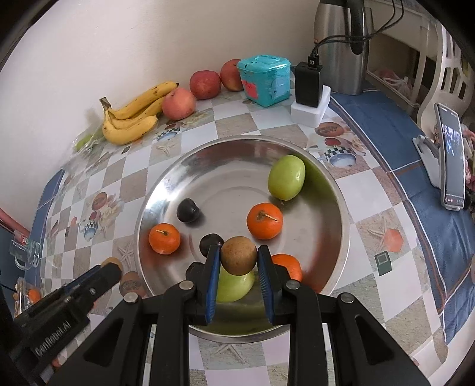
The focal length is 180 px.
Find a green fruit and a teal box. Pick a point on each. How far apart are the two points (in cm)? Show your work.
Green fruit: pixel (287, 172), depth ≈ 18.2 cm
Teal box: pixel (264, 74), depth ≈ 24.1 cm
Offset across the image ≈ 17.9 cm
Depth offset = 24.1 − 18.2 = 5.9 cm
Straight-line distance = √(offset across the image² + depth offset²) = √(17.9² + 5.9²) = 18.8 cm
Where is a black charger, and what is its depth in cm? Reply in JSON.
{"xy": [309, 86], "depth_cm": 20.8}
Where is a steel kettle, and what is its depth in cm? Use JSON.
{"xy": [342, 74], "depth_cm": 26.5}
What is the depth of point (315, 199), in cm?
18.8
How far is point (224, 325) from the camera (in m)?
0.14
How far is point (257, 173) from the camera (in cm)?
23.3
